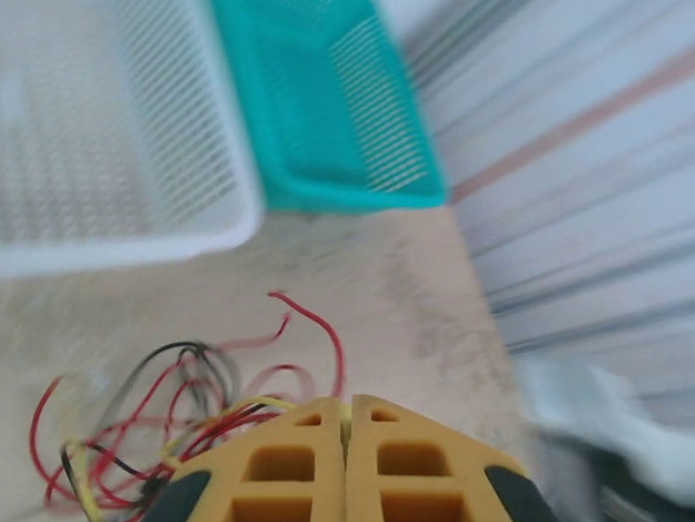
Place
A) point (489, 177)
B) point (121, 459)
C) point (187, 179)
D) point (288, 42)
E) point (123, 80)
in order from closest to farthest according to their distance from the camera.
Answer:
point (121, 459) < point (187, 179) < point (123, 80) < point (288, 42) < point (489, 177)

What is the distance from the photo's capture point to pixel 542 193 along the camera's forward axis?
2.304ft

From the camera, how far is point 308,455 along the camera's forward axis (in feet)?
0.23

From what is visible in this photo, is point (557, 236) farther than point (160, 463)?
Yes

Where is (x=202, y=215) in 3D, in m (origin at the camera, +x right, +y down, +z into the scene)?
(-0.118, -0.037, 0.351)

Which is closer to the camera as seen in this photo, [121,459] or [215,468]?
[215,468]

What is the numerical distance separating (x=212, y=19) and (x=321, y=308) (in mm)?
315

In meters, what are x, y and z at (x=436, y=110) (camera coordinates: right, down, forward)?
(0.168, -0.284, 0.818)

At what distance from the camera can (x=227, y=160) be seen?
13.40 inches

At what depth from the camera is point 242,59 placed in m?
0.39

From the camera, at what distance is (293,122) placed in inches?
21.78

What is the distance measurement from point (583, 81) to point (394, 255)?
392 mm

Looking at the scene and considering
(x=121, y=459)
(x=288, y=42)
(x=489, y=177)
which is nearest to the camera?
(x=121, y=459)

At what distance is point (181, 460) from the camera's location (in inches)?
13.06

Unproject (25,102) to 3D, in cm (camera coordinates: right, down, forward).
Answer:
(-26.1, -12.8, 34.2)

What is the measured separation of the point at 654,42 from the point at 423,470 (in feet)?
2.39

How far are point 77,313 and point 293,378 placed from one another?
197mm

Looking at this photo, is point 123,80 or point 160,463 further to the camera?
point 123,80

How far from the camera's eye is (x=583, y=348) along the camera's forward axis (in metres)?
0.68

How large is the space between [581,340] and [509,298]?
12.6 cm

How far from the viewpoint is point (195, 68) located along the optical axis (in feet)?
1.18

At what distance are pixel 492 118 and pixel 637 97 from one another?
21.3cm

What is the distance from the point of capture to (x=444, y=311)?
0.63m
